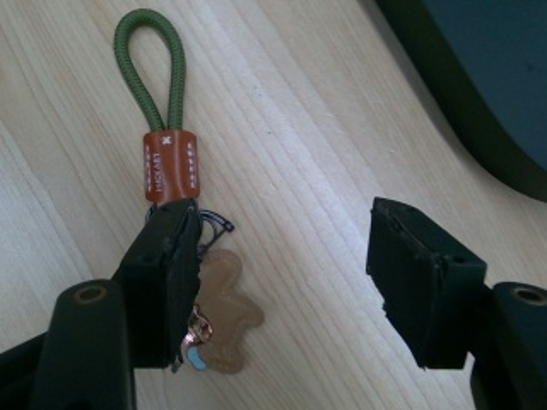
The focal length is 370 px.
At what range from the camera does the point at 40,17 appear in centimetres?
18.2

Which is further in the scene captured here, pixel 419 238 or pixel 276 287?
pixel 276 287

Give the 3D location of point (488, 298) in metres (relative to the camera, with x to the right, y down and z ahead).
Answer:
(0.040, 0.017, 0.071)

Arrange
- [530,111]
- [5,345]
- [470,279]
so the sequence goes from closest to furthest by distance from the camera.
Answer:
[470,279] < [5,345] < [530,111]

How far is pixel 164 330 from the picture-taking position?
0.234ft

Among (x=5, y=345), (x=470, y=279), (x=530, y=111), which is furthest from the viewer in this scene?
(x=530, y=111)

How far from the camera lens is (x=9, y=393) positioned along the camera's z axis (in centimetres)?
5.7

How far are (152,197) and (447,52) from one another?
147mm

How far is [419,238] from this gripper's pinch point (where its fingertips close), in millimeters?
43

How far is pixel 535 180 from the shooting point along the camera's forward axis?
17.2cm

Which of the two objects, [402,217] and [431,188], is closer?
[402,217]

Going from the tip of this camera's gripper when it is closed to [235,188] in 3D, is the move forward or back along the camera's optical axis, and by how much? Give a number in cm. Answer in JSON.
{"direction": "forward", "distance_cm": 6.9}

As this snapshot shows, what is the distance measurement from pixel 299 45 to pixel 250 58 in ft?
0.086

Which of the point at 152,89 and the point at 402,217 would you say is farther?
the point at 152,89

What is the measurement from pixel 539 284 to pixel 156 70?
217 millimetres

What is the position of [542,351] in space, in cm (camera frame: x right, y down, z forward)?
(3.9, 2.1, 5.6)

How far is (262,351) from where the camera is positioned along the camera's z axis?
0.178 metres

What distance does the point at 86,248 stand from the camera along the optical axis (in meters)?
0.175

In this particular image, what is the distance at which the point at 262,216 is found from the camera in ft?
0.597

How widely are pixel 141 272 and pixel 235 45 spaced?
15.1cm

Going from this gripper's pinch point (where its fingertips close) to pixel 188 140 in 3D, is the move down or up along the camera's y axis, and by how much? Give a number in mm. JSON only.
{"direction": "up", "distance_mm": 36}

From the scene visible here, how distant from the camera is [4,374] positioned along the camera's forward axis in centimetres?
5.8

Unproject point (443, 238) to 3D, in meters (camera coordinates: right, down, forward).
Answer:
(0.036, 0.007, 0.080)

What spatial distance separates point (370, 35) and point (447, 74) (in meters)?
0.044

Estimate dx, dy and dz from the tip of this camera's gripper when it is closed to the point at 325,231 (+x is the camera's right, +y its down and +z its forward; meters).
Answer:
(0.023, 0.007, 0.071)

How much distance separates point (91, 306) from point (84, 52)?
0.165 meters

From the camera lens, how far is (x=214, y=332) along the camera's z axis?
0.567 feet
